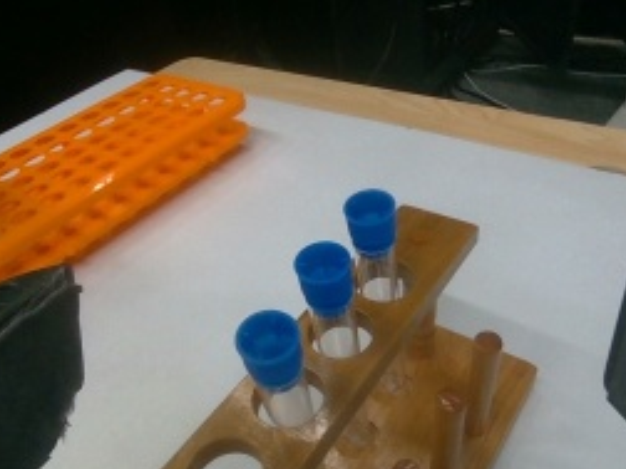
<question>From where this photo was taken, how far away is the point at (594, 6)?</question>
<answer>About 1.974 m</answer>
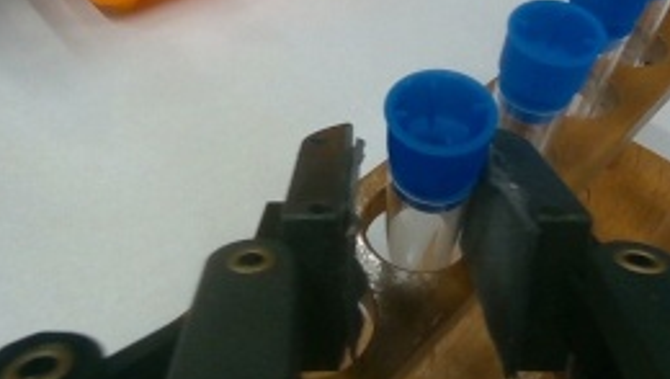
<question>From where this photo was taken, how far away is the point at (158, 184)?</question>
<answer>About 0.238 m</answer>
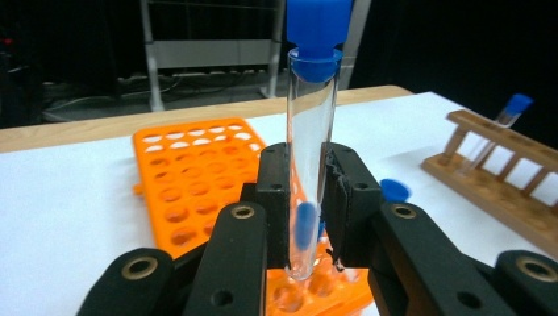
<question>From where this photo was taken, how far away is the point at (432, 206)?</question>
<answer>About 0.331 m</answer>
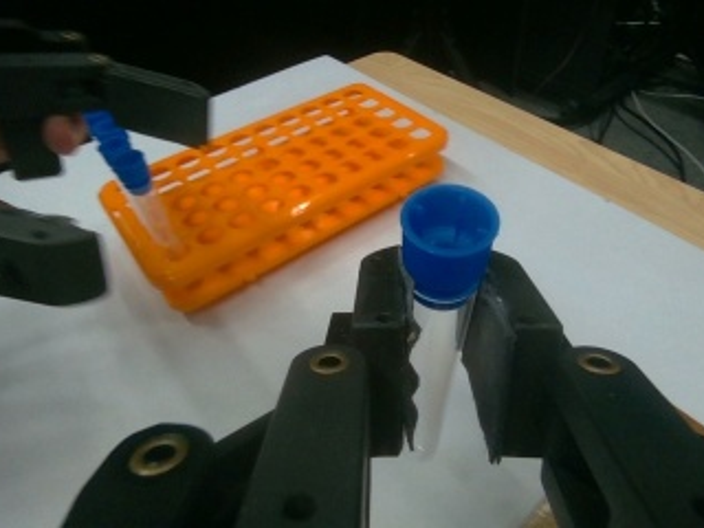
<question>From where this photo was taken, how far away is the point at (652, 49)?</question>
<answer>About 1.609 m</answer>
